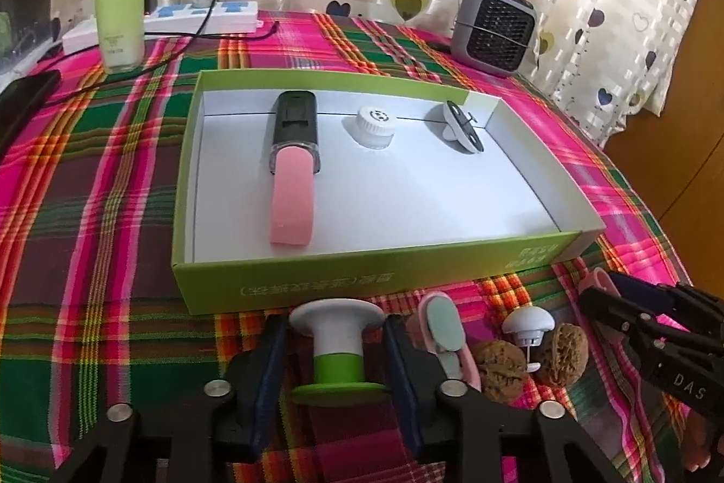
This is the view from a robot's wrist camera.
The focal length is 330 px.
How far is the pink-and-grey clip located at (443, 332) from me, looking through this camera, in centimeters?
Measured from the camera, the pink-and-grey clip located at (443, 332) is 11.7 centimeters away.
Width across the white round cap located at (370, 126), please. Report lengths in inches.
For the white round cap located at (370, 126), the width is 1.0 inches.
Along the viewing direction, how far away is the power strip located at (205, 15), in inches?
From the viewpoint of this photo, the power strip located at (205, 15) is 11.5 inches away.
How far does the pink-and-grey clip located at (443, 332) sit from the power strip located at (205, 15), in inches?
In the real scene, the power strip located at (205, 15) and the pink-and-grey clip located at (443, 332) are separated by 15.2 inches, point to point.
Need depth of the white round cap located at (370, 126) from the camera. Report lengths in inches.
The z-distance from the camera to the white round cap located at (370, 126) is 7.8 inches.
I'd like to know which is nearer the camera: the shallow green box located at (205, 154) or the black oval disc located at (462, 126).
Of the shallow green box located at (205, 154) and the black oval disc located at (462, 126), the camera is closer to the shallow green box.
